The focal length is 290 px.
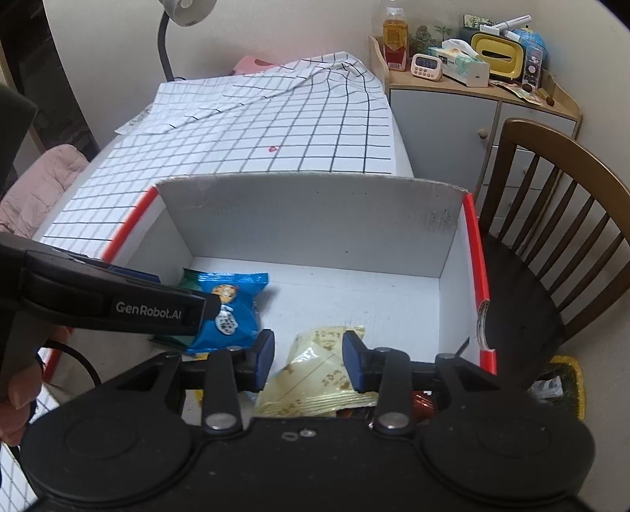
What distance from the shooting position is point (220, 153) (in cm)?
47.8

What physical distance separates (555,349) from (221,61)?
1.292 metres

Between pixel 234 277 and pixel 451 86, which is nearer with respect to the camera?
pixel 234 277

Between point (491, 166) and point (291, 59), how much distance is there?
711 mm

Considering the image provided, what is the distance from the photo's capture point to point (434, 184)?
19.1 cm

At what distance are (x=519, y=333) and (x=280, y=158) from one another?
0.598 m

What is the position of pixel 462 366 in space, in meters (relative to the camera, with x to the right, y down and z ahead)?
(0.048, 0.031, 0.080)

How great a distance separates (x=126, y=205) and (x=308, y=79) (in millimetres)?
521

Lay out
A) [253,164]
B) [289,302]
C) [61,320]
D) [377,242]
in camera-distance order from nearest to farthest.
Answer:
[61,320], [377,242], [289,302], [253,164]

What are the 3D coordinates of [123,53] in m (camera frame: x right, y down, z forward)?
(-0.709, -0.821, 0.719)

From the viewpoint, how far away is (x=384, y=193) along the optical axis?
0.210 m

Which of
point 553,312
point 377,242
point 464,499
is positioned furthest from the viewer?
point 553,312

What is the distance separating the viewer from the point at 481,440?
0.045m

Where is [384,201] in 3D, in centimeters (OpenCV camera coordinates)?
(5.7, -5.1, 21.4)

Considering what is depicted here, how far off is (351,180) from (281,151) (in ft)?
0.925

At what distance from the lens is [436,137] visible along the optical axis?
2.093ft

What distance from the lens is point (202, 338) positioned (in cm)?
23.0

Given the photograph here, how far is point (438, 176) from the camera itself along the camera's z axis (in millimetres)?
730

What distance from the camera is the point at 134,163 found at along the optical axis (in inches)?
20.91

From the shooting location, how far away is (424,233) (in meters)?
0.227

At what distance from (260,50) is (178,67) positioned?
12.47 inches

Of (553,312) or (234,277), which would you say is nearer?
(234,277)

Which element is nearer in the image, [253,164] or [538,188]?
[253,164]
